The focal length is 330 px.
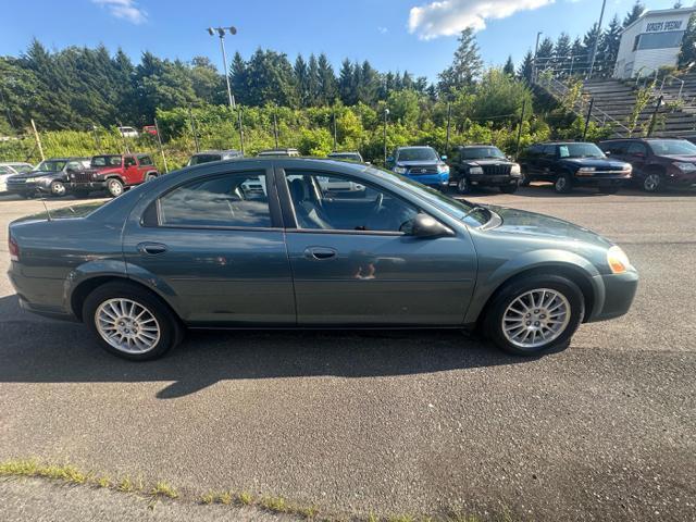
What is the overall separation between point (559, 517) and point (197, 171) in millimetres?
3071

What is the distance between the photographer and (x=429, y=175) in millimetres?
10883

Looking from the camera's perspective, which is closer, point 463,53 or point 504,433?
point 504,433

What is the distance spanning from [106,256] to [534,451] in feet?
10.4

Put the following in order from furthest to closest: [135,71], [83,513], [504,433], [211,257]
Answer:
[135,71] > [211,257] > [504,433] > [83,513]

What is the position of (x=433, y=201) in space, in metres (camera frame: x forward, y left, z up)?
(2.59, -0.68, 0.47)

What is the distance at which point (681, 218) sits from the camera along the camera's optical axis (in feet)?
23.0

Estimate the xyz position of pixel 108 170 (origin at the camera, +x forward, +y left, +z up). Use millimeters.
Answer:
(13844, 10132, 3837)

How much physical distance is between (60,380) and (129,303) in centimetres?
75

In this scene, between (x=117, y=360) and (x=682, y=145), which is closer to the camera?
(x=117, y=360)

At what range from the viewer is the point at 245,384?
2.44 m

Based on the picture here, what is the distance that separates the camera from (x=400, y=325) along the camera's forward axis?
2590 mm

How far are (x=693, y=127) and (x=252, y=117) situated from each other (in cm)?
2843

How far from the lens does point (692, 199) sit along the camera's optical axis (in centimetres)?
912

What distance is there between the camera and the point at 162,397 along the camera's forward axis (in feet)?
7.65

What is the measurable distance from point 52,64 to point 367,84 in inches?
1895

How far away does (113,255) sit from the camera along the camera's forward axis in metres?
2.48

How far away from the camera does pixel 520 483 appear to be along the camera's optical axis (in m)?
1.67

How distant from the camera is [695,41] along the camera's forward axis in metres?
37.8

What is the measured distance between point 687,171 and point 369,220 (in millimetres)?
12207

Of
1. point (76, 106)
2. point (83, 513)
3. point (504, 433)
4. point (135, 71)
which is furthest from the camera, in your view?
point (135, 71)

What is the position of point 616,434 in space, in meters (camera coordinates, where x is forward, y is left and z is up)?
(1.93, -1.58, -1.02)

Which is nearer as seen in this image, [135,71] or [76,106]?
[76,106]
